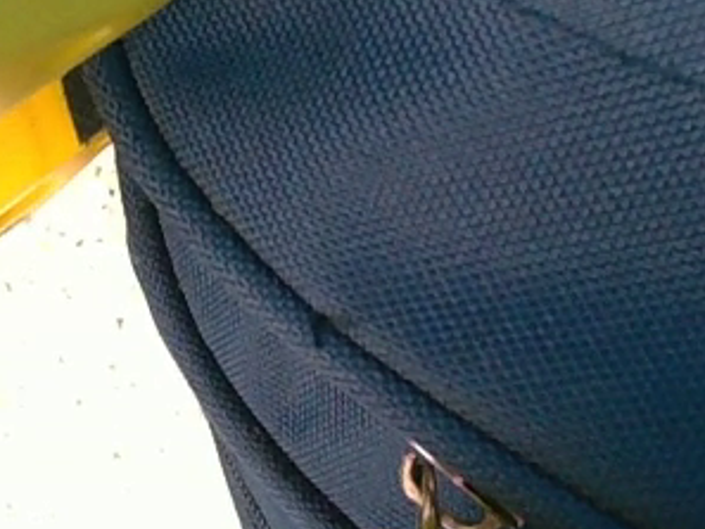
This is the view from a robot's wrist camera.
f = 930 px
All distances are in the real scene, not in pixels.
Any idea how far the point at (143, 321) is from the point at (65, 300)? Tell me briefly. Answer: Straight line: 25 mm.
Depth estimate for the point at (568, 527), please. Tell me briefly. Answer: Close to 79 mm.
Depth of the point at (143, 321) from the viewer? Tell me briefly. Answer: Approximately 253 mm.
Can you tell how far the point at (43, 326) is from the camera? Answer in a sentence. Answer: It's roughly 263 mm from the lens.
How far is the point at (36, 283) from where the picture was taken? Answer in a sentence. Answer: I'd estimate 264 mm.
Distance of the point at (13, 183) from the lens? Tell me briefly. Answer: 117 mm, roughly.
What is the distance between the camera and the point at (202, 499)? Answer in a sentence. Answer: Its depth is about 247 mm.
